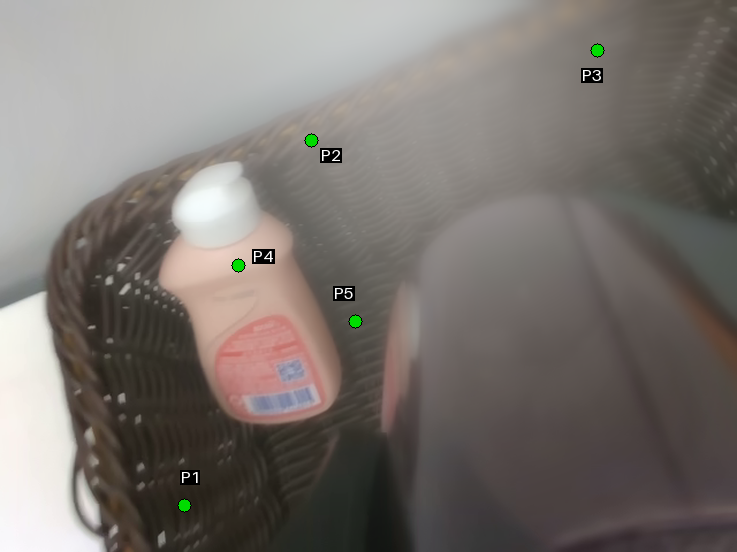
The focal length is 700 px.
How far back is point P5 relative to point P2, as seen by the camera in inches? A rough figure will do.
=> approximately 3 inches
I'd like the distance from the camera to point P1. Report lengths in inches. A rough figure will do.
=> approximately 10 inches
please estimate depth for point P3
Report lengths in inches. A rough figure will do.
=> approximately 10 inches
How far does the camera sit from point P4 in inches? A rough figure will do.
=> approximately 9 inches
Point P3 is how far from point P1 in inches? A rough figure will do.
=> approximately 9 inches
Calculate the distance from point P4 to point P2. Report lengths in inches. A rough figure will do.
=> approximately 2 inches
